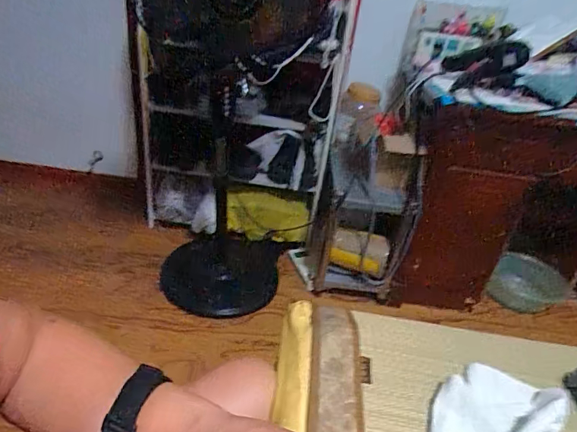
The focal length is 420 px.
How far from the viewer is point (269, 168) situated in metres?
1.443

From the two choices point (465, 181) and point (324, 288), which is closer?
point (465, 181)

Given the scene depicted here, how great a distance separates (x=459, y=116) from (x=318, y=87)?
0.439m

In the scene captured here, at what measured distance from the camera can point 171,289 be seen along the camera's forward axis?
1.484 m

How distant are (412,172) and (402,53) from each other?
46.7 cm

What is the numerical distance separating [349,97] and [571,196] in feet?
2.296

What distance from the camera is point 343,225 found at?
1328 millimetres

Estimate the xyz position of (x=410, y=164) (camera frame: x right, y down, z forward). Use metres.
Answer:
(0.348, -0.148, 1.216)

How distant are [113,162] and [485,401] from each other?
4.739 ft

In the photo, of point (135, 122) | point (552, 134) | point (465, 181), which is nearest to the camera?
point (552, 134)

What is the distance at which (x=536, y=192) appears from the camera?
116.7cm

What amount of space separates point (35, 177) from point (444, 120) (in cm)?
141.3

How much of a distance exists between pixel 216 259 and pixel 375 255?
0.580 metres

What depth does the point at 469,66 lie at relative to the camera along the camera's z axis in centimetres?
116.3

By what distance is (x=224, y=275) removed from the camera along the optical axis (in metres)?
1.530

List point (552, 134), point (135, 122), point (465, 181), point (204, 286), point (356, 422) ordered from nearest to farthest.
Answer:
point (356, 422), point (552, 134), point (465, 181), point (135, 122), point (204, 286)

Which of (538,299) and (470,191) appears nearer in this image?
(470,191)

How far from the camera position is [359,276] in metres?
1.364

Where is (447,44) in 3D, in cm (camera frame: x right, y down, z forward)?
(50.2, -54.4, 135.1)

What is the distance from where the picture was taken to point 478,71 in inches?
45.02

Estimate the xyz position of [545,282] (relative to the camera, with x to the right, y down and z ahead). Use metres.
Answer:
(0.860, 0.222, 1.443)

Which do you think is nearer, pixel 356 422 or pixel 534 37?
pixel 356 422

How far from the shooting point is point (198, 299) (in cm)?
149.6
